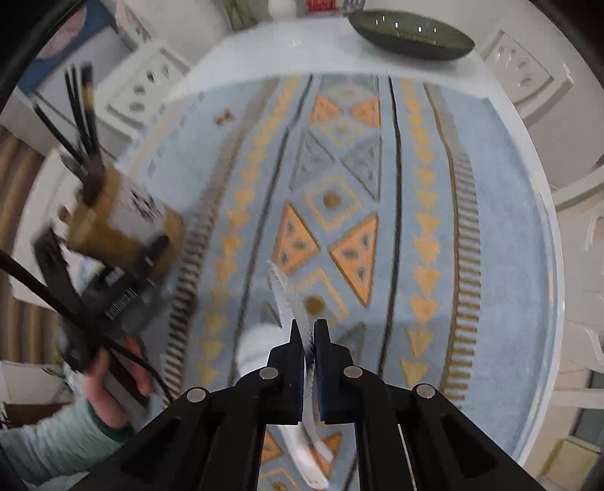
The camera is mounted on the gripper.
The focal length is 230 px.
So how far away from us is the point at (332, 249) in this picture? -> ~8.4 inches
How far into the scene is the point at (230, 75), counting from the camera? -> ~13.5 inches
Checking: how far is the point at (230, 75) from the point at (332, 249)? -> ~17.3 inches
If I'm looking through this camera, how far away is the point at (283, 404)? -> ~2.6 inches
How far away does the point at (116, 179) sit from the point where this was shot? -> ~5.9 inches
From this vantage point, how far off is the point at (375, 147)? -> ~9.0 inches
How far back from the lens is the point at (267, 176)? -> ~9.6 inches
